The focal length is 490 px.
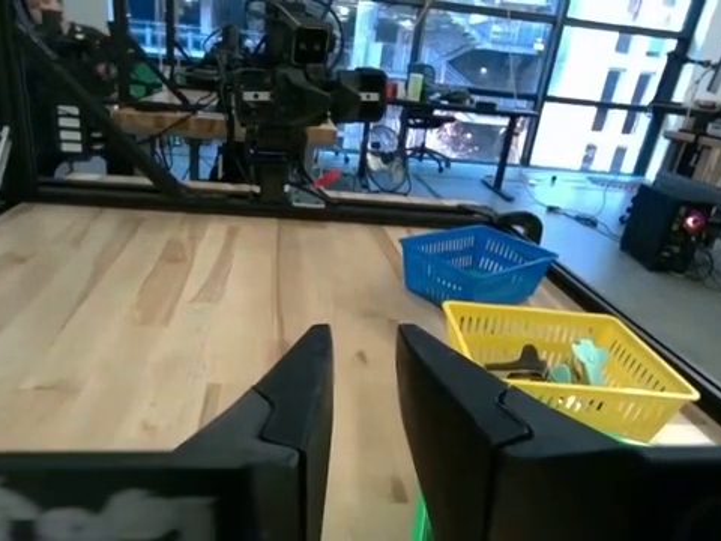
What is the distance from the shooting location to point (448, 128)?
162.50 inches

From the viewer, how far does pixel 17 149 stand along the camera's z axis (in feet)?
2.111

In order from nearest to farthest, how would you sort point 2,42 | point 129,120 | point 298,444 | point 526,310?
point 298,444 → point 526,310 → point 2,42 → point 129,120

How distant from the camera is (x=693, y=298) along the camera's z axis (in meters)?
2.923

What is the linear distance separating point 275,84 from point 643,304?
2.771 meters

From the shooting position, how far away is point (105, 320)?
1.396 feet

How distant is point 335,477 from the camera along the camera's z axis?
302 mm

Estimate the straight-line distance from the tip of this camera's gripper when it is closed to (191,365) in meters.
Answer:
0.312

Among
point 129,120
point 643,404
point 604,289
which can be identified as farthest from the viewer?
point 604,289

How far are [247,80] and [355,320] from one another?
0.948 ft

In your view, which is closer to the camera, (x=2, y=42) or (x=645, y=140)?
(x=2, y=42)

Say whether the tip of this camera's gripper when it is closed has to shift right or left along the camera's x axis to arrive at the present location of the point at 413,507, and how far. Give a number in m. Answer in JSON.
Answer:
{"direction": "right", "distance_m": 0.028}

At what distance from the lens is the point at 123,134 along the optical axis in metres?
0.670

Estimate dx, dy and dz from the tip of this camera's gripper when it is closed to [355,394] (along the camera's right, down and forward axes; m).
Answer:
(-0.008, 0.077, 0.270)

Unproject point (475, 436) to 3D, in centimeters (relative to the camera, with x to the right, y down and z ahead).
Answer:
(1.6, 2.4, 7.1)

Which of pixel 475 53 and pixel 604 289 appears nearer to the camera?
pixel 604 289

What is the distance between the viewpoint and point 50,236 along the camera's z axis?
0.576 meters

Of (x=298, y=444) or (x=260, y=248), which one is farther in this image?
(x=260, y=248)

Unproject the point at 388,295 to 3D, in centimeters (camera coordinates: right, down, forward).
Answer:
(3.0, 2.7, 54.7)

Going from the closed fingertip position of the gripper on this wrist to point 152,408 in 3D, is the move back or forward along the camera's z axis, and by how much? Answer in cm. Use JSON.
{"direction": "forward", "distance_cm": 22.5}

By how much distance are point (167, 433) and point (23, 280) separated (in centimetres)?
28.2

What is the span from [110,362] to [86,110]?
1.493ft

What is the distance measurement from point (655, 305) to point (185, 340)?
9.649 ft

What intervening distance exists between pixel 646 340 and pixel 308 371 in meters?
0.493

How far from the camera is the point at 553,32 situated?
4.040 meters

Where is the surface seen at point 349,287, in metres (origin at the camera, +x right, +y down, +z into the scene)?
(-0.013, 0.019, 0.551)

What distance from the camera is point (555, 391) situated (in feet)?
1.066
